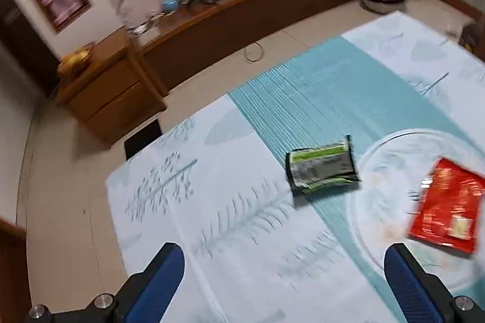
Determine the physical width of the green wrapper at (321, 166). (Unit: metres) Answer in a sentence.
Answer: The true width of the green wrapper at (321, 166) is 0.046m.
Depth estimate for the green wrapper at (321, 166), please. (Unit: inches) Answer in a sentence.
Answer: Looking through the camera, the green wrapper at (321, 166) is about 11.8in away.
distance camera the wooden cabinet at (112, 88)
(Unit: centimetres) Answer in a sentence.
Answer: The wooden cabinet at (112, 88) appears at a camera distance of 113.1cm.
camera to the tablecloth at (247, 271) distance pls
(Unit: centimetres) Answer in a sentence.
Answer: The tablecloth at (247, 271) sits 27.4cm from the camera.
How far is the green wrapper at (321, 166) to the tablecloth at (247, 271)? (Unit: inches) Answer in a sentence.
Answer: The actual distance between the green wrapper at (321, 166) and the tablecloth at (247, 271) is close to 5.5in.
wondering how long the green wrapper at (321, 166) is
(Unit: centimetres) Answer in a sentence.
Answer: The real-world length of the green wrapper at (321, 166) comes to approximately 7.9cm.
